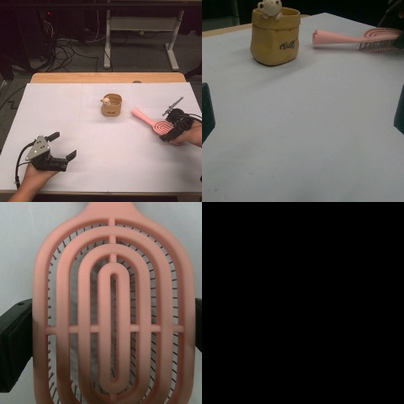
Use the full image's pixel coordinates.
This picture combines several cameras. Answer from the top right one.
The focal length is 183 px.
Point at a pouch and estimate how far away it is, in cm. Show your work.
Position in the image: (274, 38)
Opposite edges: (251, 32), (298, 34)
Size in pixels = √((298 − 251)² + (34 − 32)²) = 47 px
Physical size ≈ 7.5 cm
Distance = focal length × physical size / size in pixels = 183 × 7.5 / 47 = 29.2 cm
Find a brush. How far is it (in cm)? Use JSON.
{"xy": [364, 39], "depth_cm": 37.2}
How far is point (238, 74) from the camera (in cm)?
27.8
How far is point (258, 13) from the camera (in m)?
0.267
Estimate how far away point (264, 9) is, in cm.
25.0
